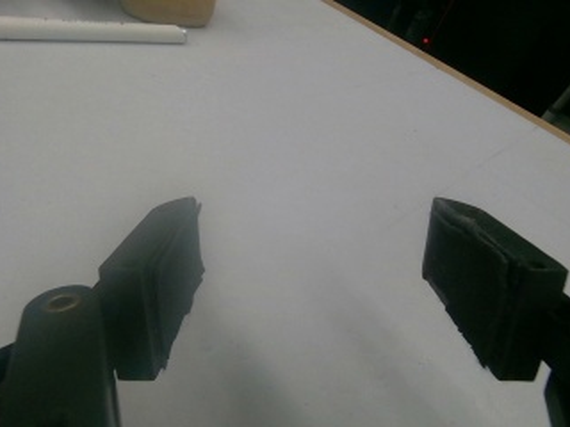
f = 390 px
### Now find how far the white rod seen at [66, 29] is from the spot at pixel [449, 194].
The segment joining the spot at pixel [449, 194] and the white rod seen at [66, 29] has a length of 268 millimetres.

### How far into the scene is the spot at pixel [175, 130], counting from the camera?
The camera is separated from the spot at pixel [175, 130] by 214 millimetres.

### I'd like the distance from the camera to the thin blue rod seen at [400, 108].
I can't answer that: there isn't a thin blue rod in the photo.

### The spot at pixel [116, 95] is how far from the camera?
Measured from the camera, the spot at pixel [116, 95] is 224 millimetres away.

